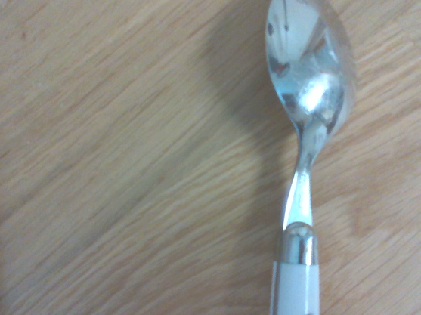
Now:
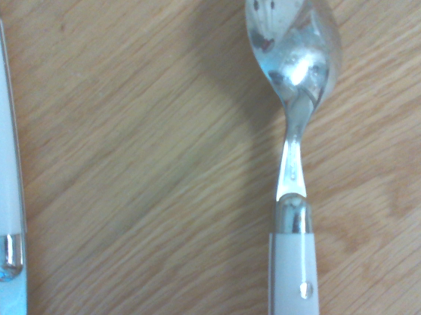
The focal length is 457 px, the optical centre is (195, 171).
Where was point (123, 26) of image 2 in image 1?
[87, 36]
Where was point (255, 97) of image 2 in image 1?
[221, 113]
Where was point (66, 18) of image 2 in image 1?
[27, 25]
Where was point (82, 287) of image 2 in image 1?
[41, 304]
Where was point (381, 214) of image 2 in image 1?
[343, 233]
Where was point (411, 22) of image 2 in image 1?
[377, 41]
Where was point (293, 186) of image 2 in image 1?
moved
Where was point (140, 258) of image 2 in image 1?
[101, 275]
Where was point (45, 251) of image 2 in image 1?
[2, 267]
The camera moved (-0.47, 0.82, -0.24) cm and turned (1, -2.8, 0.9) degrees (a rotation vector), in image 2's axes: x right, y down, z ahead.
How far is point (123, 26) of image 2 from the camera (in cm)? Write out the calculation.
Match in image 1: (87, 36)
Lens distortion: small
Corrected for the turn = (87, 36) rotated by (-1, 2.8, -0.9) degrees = (109, 47)
Parallax in y = 47 - 26 = 21 px
Pixels from centre = 47 - 171 = -124 px
Depth = (focal length × move down - pixels from centre × move ahead) / parallax = (457 × 0.82 - (-124) × (-0.24)) / 21 = (374.74 - 29.76) / 21 = 344.98 / 21 = 16.4 cm
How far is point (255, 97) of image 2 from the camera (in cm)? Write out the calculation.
Match in image 1: (221, 113)
Lens distortion: small
Corrected for the turn = (221, 113) rotated by (-1, 2.8, -0.9) degrees = (243, 120)
Parallax in y = 120 - 97 = 23 px
Pixels from centre = 120 - 171 = -51 px
Depth = (focal length × move down - pixels from centre × move ahead) / parallax = (457 × 0.82 - (-51) × (-0.24)) / 23 = (374.74 - 12.24) / 23 = 362.5 / 23 = 15.8 cm
